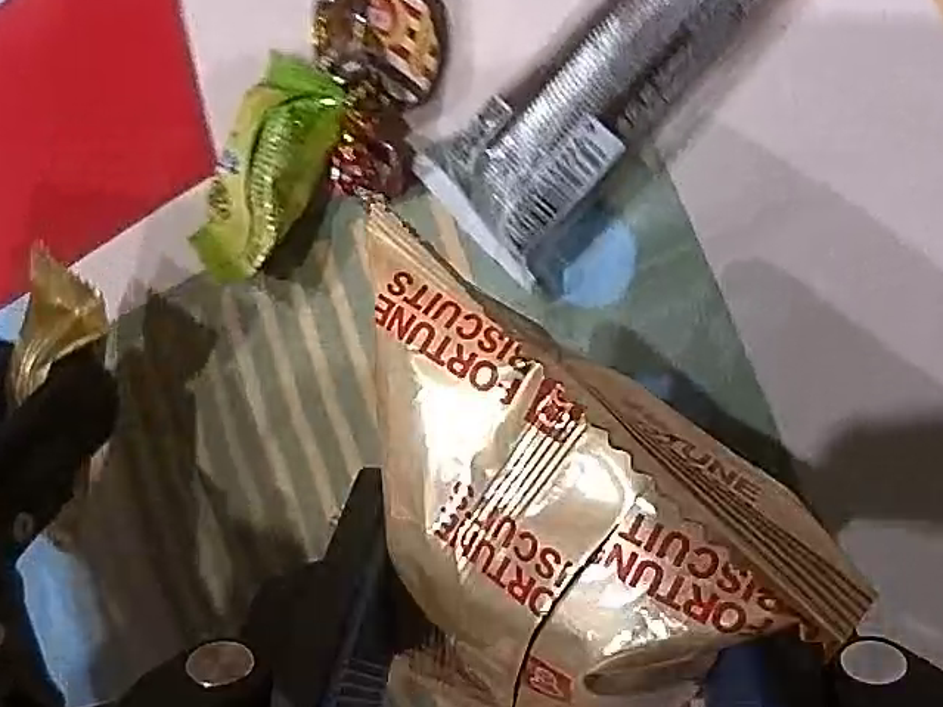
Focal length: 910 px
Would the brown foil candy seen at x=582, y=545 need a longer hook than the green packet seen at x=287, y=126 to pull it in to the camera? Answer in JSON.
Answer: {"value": "no"}
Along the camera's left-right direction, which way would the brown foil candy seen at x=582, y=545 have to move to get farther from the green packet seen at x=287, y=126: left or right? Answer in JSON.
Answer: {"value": "right"}
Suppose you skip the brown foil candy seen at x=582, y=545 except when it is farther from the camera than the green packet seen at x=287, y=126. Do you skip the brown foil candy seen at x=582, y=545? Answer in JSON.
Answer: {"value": "yes"}
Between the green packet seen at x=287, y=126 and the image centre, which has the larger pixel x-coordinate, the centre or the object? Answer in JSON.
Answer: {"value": "the centre"}
